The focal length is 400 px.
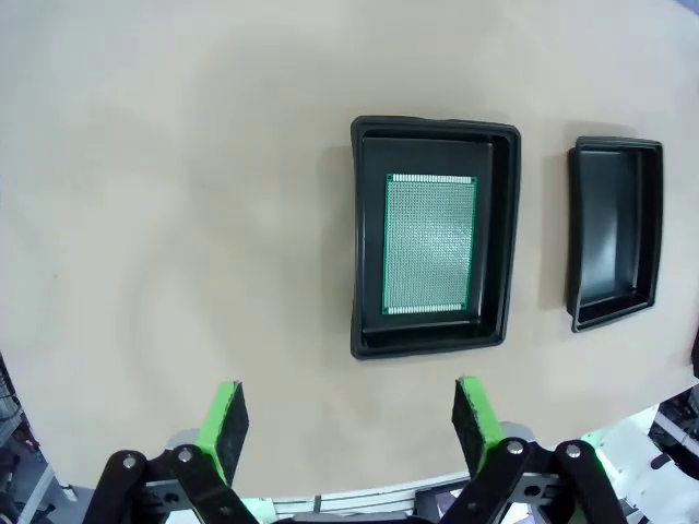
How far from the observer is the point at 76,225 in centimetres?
28.1

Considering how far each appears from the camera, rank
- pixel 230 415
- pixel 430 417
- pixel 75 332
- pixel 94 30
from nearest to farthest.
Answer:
1. pixel 230 415
2. pixel 94 30
3. pixel 75 332
4. pixel 430 417

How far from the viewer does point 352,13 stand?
0.887 feet

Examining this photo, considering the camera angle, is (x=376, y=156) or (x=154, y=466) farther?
(x=376, y=156)

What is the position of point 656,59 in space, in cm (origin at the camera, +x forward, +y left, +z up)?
(31.1, -36.0, 24.5)

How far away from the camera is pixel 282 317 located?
330 millimetres

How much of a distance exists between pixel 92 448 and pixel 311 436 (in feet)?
0.84

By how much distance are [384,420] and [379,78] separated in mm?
318

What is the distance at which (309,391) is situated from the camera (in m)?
0.35

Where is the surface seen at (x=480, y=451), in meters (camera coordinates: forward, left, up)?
(0.113, -0.042, -0.060)

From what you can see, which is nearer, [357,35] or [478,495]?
[478,495]

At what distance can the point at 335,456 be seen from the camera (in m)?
0.38

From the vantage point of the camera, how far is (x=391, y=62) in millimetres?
286

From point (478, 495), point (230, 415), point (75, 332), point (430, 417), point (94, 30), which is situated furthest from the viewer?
point (430, 417)

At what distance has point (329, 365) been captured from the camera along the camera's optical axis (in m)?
0.35

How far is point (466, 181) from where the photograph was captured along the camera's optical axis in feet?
1.05

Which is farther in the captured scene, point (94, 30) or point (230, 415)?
point (94, 30)

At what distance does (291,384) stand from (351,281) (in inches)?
4.46

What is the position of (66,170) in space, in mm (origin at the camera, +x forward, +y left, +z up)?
(267, 245, 82)

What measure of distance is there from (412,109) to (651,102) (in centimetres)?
30.0

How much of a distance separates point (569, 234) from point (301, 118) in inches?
10.80

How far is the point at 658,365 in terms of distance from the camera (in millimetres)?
433

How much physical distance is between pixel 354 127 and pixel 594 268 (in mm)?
293
